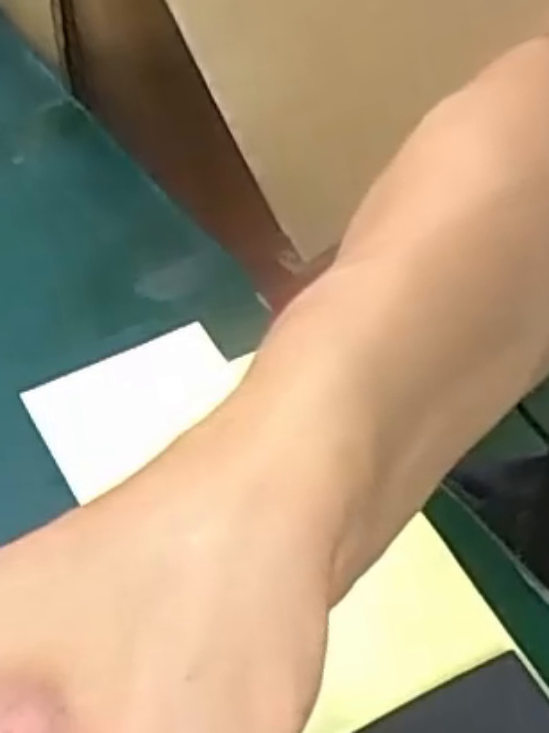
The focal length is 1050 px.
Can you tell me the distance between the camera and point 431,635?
0.353 m

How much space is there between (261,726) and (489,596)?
8.34 inches

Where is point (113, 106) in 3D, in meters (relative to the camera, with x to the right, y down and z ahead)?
(-0.092, -0.147, 0.608)

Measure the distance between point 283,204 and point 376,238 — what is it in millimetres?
228

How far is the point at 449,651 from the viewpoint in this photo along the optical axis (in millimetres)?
353

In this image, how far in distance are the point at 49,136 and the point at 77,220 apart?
57 millimetres

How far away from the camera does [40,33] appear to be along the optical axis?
0.578 metres

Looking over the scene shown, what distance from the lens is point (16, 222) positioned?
0.457 m

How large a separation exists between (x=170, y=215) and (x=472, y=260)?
218 mm

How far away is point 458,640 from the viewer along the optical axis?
354mm

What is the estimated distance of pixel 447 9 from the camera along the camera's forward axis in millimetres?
591

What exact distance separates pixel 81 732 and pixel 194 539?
36 millimetres

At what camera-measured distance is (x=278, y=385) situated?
212 mm

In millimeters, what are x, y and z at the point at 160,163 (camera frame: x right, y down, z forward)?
(-70, -122, 647)

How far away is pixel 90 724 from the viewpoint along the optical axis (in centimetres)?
15.7

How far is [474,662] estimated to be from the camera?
352 millimetres

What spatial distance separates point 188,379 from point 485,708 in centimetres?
16.7

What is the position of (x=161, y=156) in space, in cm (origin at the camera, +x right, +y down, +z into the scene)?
(-6.8, -12.5, 64.2)
